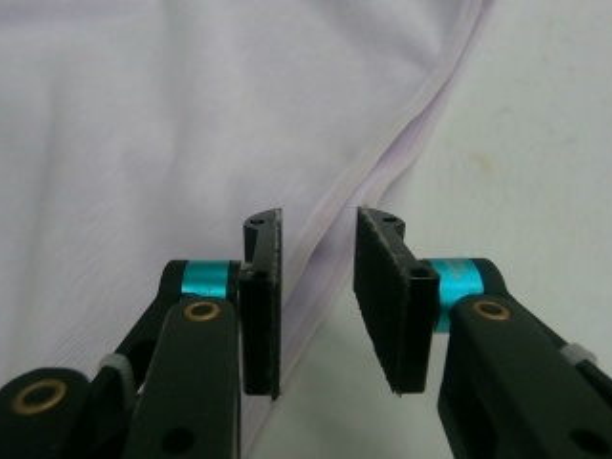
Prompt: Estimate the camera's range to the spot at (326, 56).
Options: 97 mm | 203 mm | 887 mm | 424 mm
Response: 203 mm

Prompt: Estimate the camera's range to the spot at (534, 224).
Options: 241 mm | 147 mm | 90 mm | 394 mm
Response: 147 mm

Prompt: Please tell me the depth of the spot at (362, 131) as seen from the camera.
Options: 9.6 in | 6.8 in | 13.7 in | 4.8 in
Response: 6.8 in

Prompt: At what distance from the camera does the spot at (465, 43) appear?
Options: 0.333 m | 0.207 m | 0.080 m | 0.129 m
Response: 0.207 m

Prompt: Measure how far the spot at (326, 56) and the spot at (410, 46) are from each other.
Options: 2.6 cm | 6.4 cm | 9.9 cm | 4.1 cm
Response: 4.1 cm

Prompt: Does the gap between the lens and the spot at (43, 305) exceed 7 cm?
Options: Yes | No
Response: Yes

